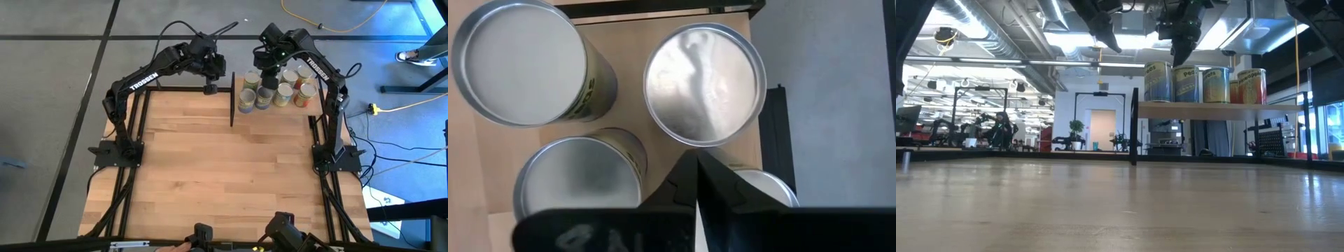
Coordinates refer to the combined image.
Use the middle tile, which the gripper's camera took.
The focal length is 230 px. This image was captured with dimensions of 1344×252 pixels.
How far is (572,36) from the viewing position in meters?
0.124

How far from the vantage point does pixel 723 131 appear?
0.128 m

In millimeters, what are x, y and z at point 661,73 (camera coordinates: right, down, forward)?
(-5, -29, 125)

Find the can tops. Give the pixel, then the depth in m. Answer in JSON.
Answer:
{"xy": [701, 82], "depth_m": 0.126}

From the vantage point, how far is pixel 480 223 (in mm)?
353

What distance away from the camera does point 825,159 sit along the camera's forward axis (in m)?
1.261

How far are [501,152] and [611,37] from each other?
0.279 meters

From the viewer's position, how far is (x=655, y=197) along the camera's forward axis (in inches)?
2.48

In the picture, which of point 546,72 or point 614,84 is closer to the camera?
point 546,72

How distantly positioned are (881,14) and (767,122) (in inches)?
44.76

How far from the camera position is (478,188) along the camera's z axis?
35.1 cm

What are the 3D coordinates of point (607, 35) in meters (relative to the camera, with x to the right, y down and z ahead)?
(-0.060, -0.084, 0.213)

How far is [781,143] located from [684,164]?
75.6 cm

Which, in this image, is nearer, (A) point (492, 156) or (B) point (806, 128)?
(A) point (492, 156)

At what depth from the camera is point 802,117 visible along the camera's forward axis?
1.239 meters

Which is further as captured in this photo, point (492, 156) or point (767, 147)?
point (767, 147)

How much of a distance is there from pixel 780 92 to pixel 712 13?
0.629 meters

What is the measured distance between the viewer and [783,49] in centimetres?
121.4
